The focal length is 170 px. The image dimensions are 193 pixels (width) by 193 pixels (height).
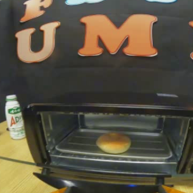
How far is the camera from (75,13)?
817 millimetres

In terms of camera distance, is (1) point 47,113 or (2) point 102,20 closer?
(1) point 47,113

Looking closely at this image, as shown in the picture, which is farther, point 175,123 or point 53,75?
point 53,75

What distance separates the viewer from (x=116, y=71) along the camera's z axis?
819mm

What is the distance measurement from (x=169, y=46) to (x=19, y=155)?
30.88 inches

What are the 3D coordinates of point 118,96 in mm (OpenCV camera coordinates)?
(47, 0, 374)

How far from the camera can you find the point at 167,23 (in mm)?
721

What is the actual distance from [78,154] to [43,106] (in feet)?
0.408

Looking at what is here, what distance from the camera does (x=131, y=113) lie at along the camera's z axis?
0.265 meters

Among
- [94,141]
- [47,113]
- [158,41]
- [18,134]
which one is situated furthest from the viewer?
[158,41]

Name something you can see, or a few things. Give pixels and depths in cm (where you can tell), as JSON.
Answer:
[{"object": "green label", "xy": [15, 117], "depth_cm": 54.0}, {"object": "wire rack", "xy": [154, 149]}, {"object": "black toaster oven", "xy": [110, 101], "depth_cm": 30.4}]

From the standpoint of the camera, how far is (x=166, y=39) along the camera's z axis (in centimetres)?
73.5

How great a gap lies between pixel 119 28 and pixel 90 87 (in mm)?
360

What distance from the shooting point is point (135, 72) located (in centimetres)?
79.7

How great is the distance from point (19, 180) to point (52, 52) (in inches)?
29.02

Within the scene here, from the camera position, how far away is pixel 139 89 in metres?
0.804

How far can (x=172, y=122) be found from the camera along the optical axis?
33.8 centimetres

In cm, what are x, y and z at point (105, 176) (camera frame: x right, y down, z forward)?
(1.3, 16.4, 28.2)
